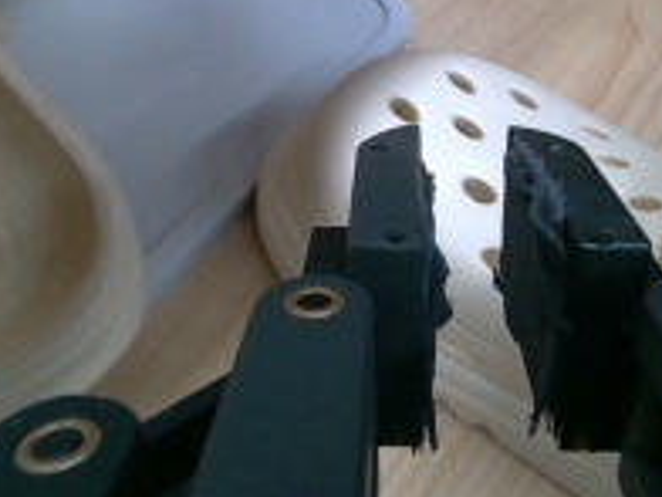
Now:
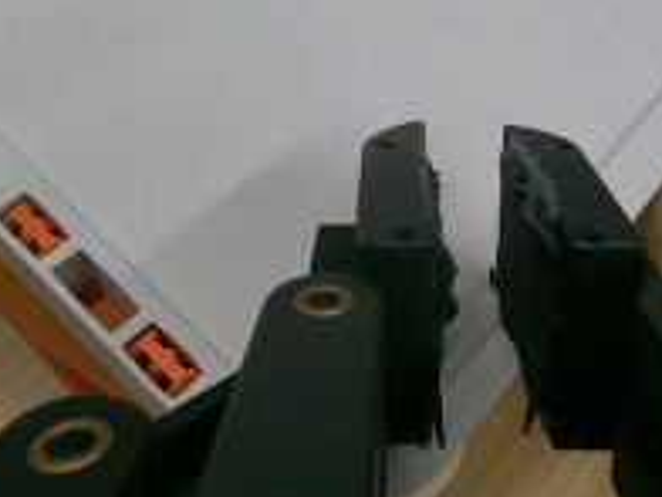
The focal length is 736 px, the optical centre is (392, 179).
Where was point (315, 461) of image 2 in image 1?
on the gripper
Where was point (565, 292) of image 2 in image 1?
on the gripper
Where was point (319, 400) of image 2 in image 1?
on the gripper
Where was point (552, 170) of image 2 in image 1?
on the gripper
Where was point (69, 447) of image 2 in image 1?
on the gripper
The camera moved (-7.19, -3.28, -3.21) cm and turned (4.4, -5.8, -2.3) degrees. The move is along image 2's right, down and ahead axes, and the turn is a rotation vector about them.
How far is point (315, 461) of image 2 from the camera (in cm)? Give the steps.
Same point in image 1: it moves with the camera, so can't triangulate
Estimated depth: about 5.4 cm
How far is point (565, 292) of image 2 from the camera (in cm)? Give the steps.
Same point in image 1: it moves with the camera, so can't triangulate
Estimated depth: about 7.6 cm
